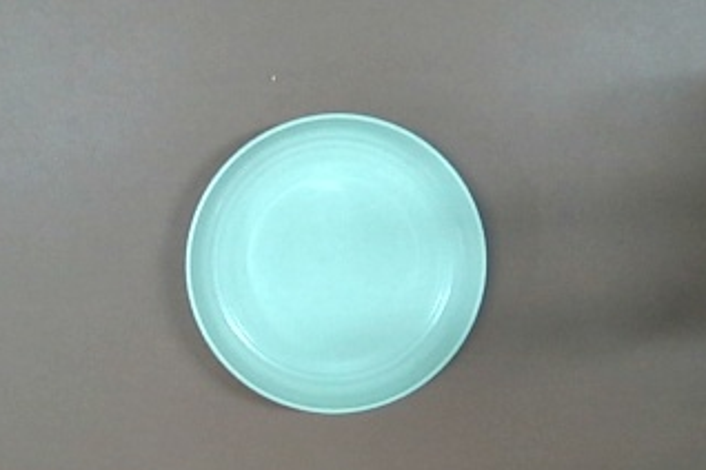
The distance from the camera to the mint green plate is 0.545 metres.
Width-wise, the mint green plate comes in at 0.186 metres.
